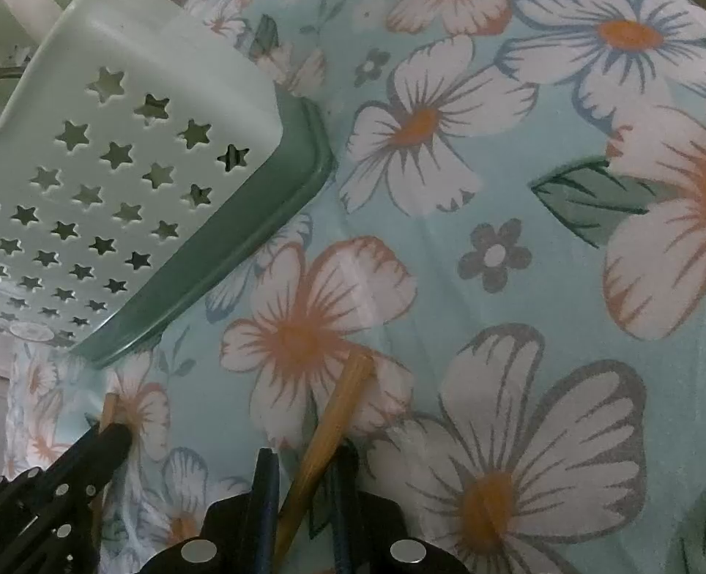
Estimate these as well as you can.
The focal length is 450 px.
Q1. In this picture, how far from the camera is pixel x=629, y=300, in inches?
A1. Close to 3.1 in.

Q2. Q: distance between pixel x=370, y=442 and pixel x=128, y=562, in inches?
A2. ~5.2 in

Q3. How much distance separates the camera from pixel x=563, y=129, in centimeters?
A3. 9.8 cm or so.

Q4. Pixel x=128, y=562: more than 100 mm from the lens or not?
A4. Yes

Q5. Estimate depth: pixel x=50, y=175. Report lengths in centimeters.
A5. Estimated at 11.4 cm.

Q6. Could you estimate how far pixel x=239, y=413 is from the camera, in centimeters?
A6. 13.5 cm from the camera.

